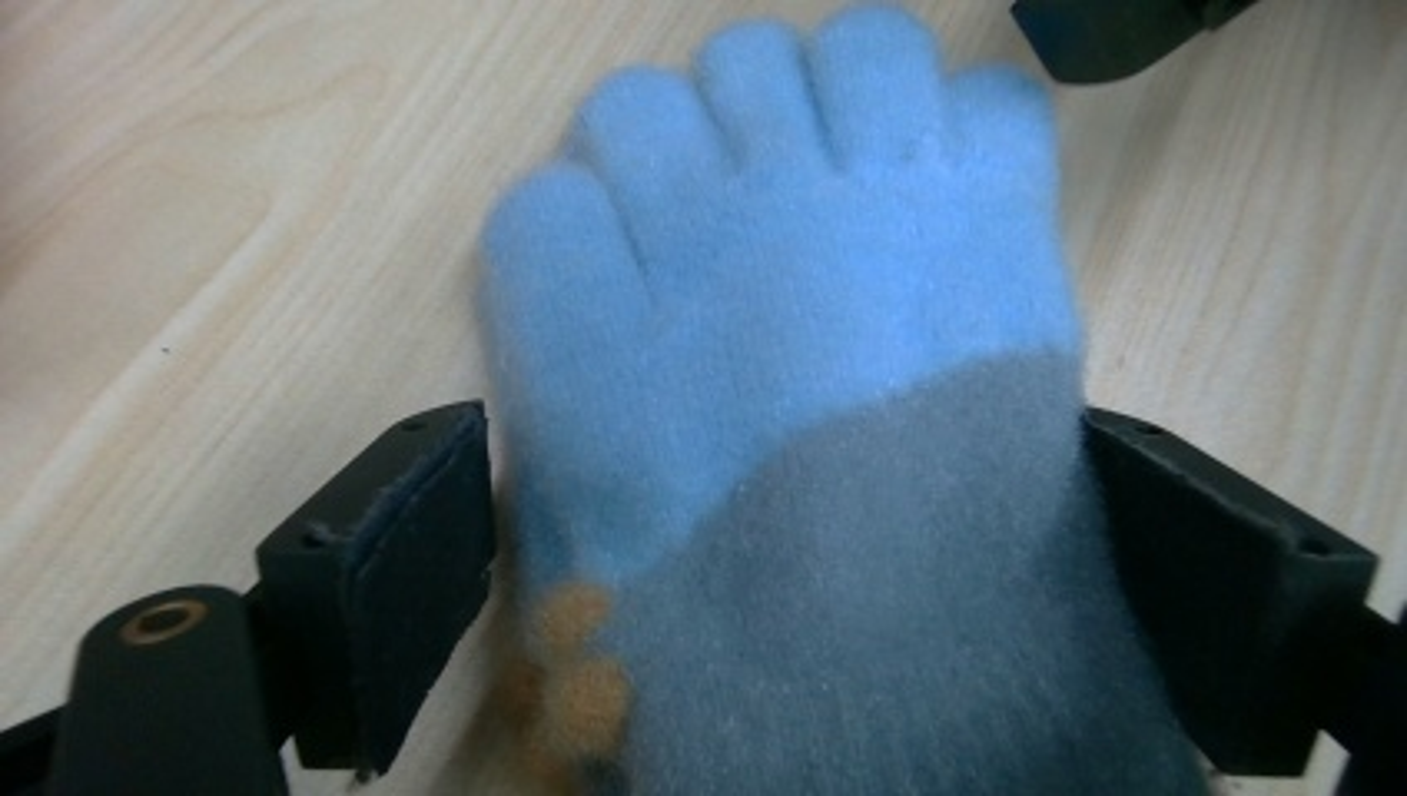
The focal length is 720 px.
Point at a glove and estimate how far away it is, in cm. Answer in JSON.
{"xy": [794, 383], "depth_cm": 7.7}
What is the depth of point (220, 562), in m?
0.100
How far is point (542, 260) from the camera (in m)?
0.089
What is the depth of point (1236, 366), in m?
0.118
